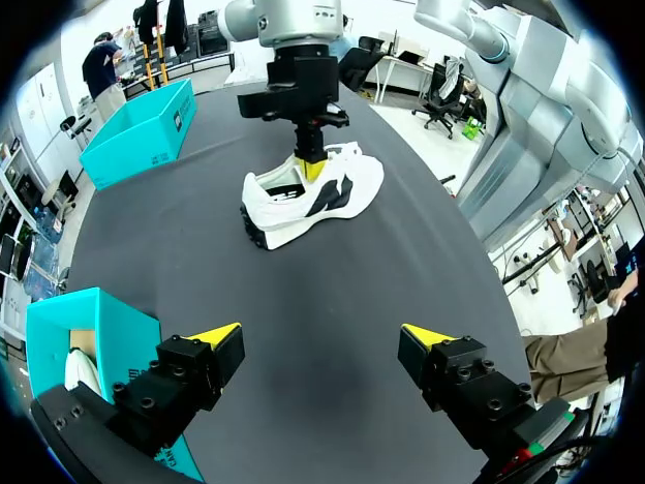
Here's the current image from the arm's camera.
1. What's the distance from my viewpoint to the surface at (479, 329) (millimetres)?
305 millimetres.
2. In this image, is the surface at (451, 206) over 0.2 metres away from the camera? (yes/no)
Yes.
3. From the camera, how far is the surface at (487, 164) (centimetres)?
56.9 centimetres.
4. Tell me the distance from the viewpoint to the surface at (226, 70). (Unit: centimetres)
209.0 centimetres.
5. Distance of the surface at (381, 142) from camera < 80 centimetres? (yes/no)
Yes.
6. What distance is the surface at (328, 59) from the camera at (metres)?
0.178 metres.
